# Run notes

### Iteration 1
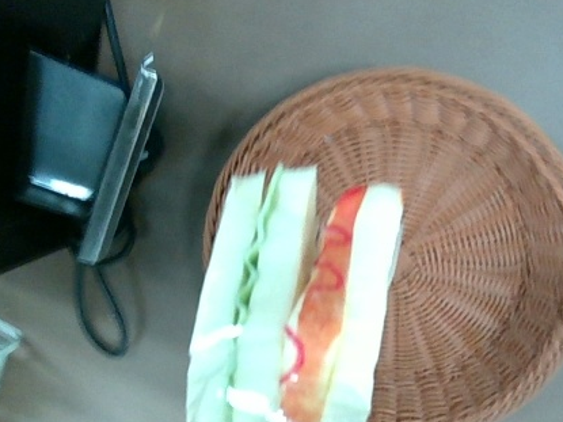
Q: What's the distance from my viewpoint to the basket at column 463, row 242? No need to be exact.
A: Around 405 mm.

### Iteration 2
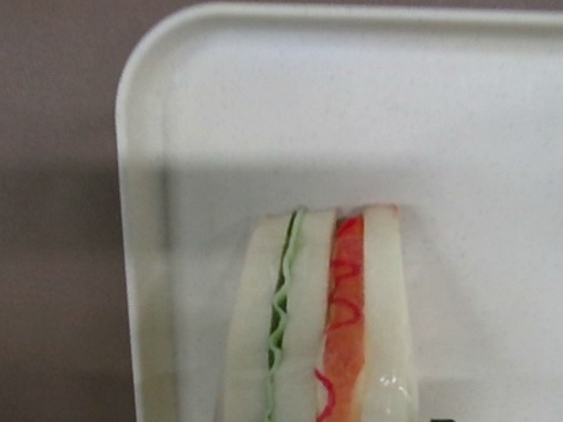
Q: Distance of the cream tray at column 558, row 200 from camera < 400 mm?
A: Yes.
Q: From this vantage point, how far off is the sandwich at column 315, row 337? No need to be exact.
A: Around 131 mm.
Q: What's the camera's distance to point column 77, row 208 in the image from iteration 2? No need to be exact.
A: Around 197 mm.
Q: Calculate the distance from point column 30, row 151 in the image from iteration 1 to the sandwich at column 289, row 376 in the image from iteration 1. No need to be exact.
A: Around 367 mm.
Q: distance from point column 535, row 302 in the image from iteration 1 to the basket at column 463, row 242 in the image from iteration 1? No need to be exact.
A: Around 73 mm.
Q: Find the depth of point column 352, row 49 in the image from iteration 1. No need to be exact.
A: Around 414 mm.
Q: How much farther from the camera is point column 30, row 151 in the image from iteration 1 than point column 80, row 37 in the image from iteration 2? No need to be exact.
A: 231 mm.
